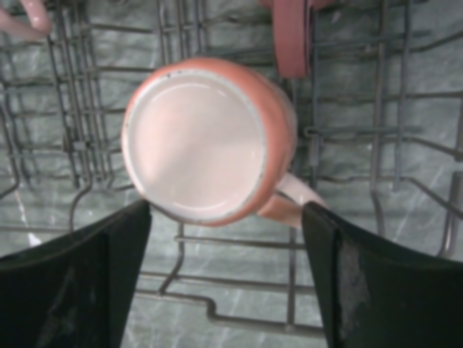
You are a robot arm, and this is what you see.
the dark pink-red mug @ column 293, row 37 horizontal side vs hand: right
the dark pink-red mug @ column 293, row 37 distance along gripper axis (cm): 5.0
